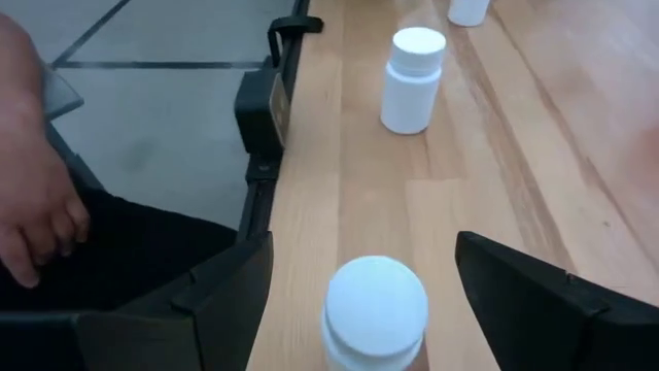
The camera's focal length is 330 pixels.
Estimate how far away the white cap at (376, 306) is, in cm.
11.6
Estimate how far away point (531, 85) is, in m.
0.298
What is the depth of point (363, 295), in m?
0.121
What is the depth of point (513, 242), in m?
0.202
